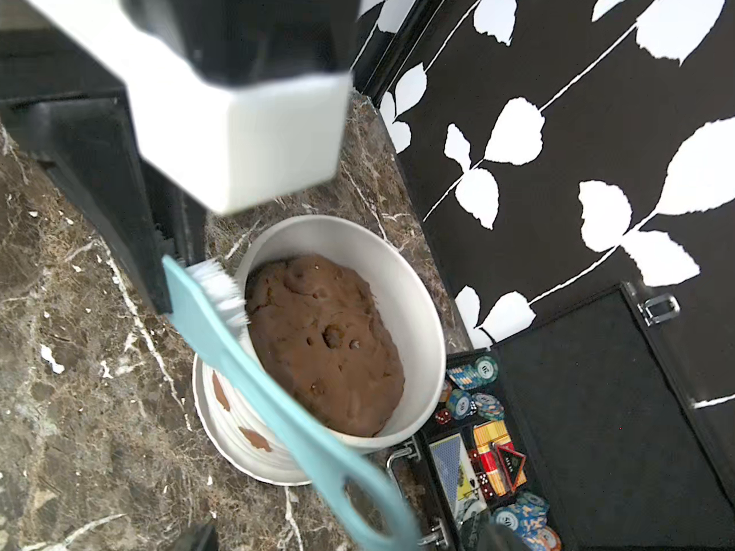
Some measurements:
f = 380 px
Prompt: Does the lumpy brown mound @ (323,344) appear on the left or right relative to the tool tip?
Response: The answer is left.

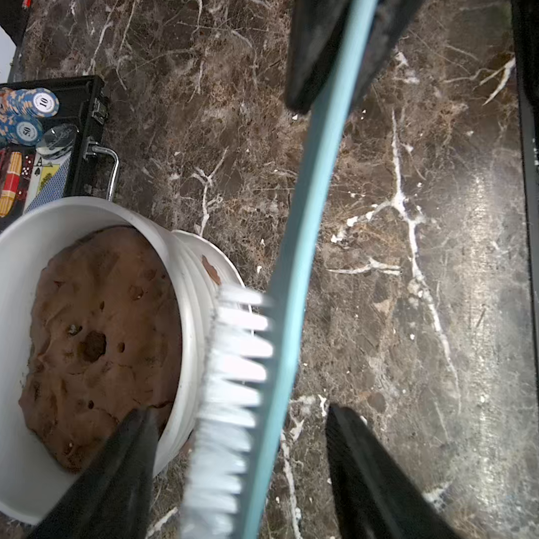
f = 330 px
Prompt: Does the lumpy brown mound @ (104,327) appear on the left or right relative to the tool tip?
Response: The answer is left.

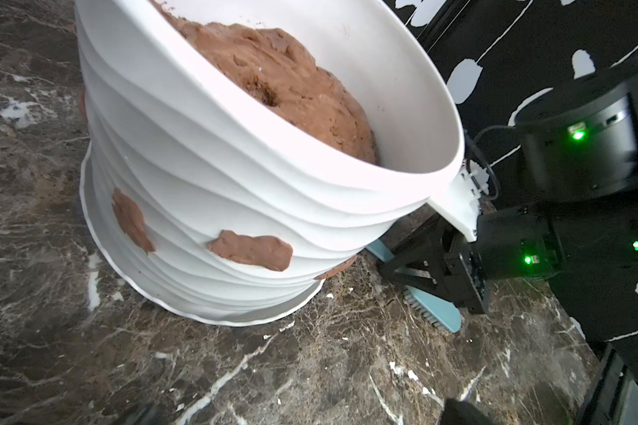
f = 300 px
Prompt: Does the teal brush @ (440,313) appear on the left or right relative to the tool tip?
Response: The answer is right.

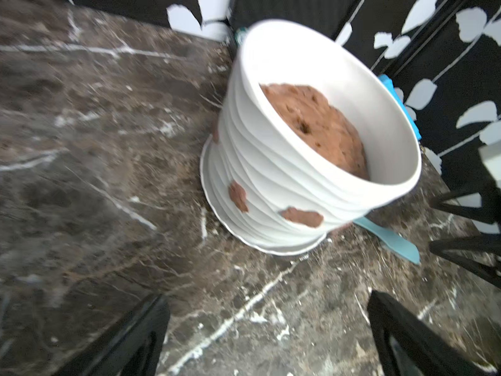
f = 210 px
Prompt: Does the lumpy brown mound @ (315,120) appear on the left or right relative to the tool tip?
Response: The answer is right.

